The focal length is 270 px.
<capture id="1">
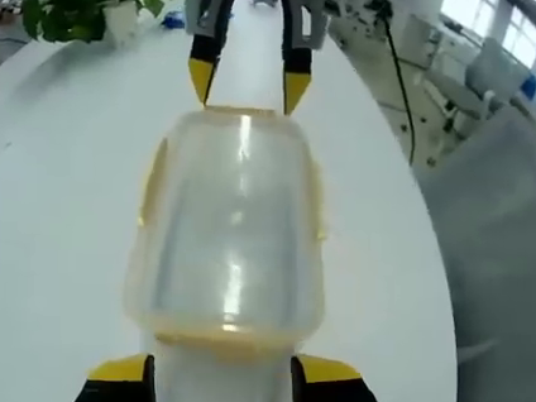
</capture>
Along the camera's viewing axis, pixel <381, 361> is 17.9 centimetres out.
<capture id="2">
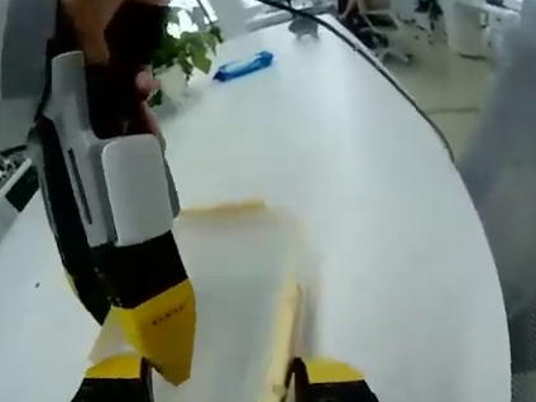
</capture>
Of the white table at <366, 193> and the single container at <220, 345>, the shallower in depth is the single container.
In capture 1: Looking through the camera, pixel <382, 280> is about 22.4 centimetres away.
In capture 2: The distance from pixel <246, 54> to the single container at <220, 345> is 104.6 centimetres.
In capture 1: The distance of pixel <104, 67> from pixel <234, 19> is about 40.7 centimetres.
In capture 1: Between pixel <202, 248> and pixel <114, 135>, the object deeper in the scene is pixel <114, 135>.
